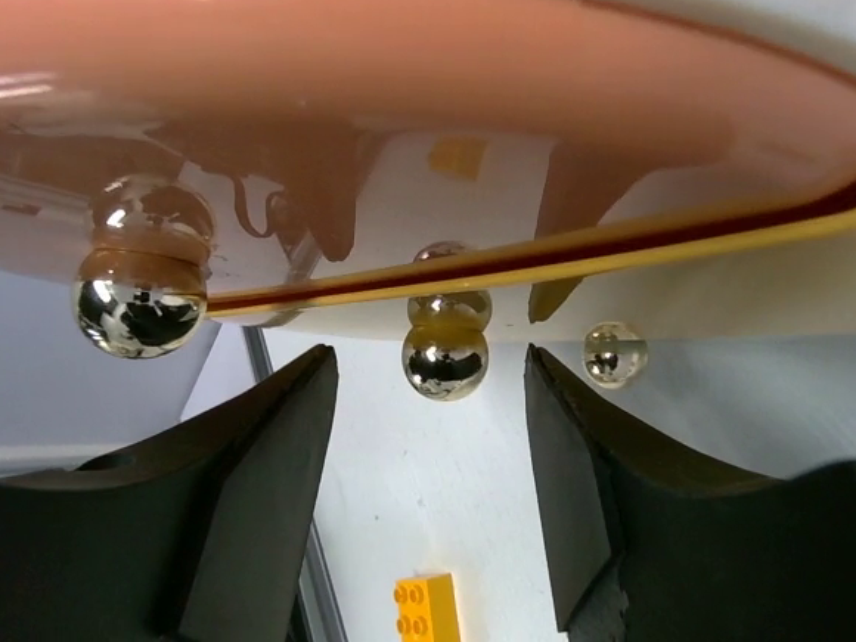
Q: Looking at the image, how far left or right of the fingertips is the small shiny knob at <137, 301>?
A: The TCP must translate sideways to align with the small shiny knob at <137, 301>, by 5.0 cm to the left.
